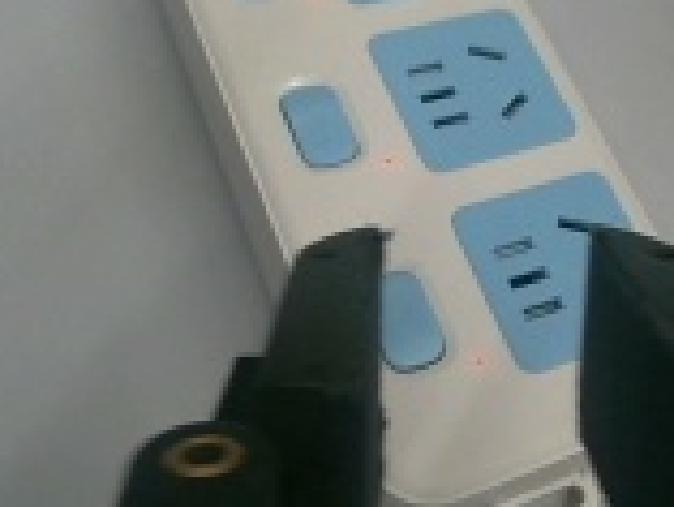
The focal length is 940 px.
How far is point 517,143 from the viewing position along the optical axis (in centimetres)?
18.3

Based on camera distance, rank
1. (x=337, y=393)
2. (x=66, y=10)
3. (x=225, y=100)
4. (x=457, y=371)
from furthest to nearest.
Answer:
(x=66, y=10) > (x=225, y=100) > (x=457, y=371) > (x=337, y=393)

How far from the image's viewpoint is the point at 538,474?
16.4cm

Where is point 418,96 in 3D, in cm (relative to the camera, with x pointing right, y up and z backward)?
(1.7, 3.1, -18.6)

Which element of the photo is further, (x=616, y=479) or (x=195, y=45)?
(x=195, y=45)

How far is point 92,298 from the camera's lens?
0.625ft

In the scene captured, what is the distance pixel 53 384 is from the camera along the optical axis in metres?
0.183

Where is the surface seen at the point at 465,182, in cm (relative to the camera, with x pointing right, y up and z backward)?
(2.5, 1.4, -17.8)

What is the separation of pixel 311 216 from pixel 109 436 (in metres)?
0.057

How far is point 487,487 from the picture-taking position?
0.154 m

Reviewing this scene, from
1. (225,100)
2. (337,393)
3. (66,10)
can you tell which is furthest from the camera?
(66,10)

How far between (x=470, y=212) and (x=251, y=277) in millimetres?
49

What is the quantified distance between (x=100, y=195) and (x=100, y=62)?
0.113ft

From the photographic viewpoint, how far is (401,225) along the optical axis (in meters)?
0.174

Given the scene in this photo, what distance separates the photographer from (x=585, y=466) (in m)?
0.180

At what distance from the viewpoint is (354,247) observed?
0.104 metres

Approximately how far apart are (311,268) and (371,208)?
0.079 metres

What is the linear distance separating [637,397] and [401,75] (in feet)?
0.375

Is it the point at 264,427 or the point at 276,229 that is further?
the point at 276,229

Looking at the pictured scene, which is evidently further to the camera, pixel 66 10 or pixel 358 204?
pixel 66 10

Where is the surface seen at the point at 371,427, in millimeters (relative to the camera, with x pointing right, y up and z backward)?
(3, -15, -79)

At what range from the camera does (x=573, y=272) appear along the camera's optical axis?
17.2 centimetres
